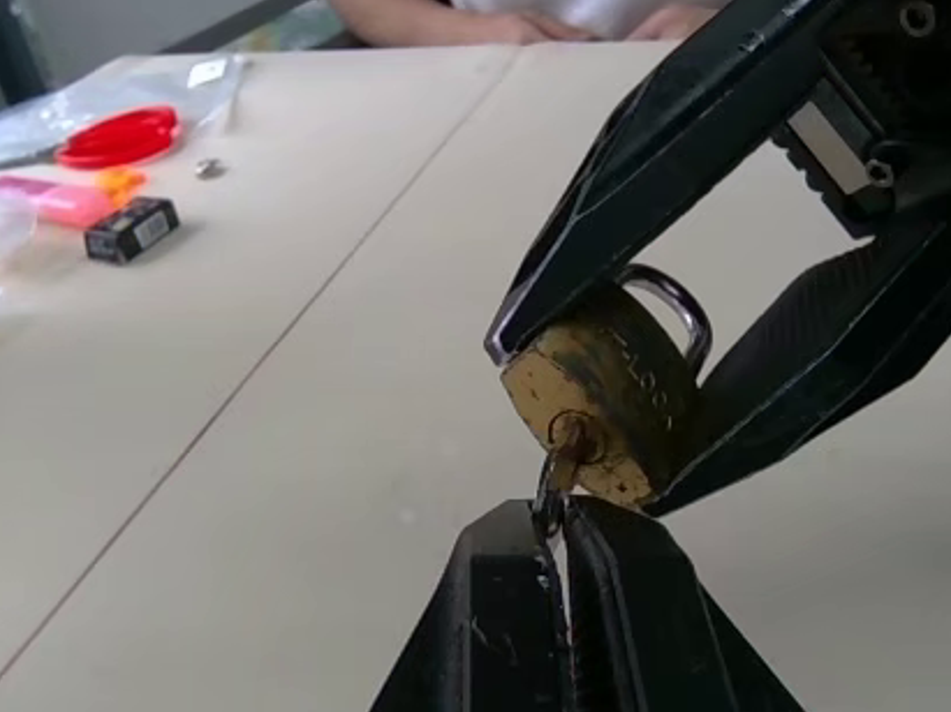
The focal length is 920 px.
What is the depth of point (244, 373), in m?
0.366
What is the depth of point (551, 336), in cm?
11.4
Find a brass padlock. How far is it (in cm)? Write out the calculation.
Pixel: (607, 371)
Endpoints: (567, 316), (692, 453)
Apparent size = sqrt((692 - 567)^2 + (453 - 316)^2) = 185 px
Real size: about 2.4 cm
Depth = focal length * real size / apparent size = 920 * 2.4 / 185 = 11.9 cm
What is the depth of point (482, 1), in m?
0.796
